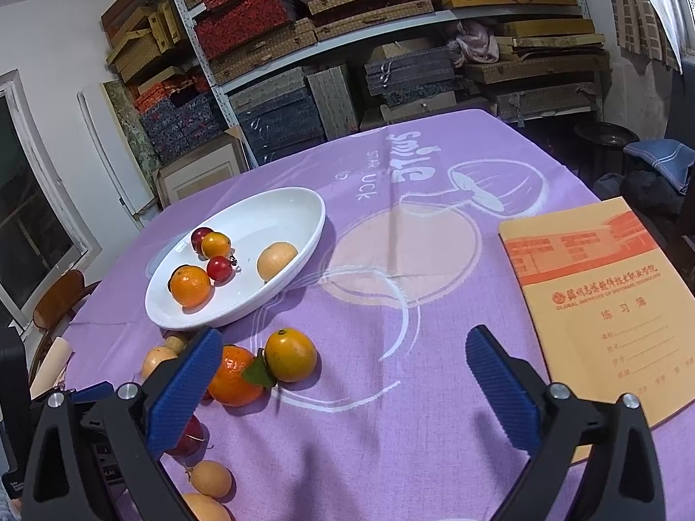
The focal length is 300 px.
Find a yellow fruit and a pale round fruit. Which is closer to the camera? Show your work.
Yellow fruit: pixel (290, 351), depth ~ 18.6 cm
Pale round fruit: pixel (279, 253), depth ~ 27.7 cm
Depths: 18.6 < 27.7
Closer: yellow fruit
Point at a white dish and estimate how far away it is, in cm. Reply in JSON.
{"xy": [287, 214], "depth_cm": 39.8}
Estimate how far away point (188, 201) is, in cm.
75.5
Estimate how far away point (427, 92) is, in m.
1.15
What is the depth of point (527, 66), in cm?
89.1
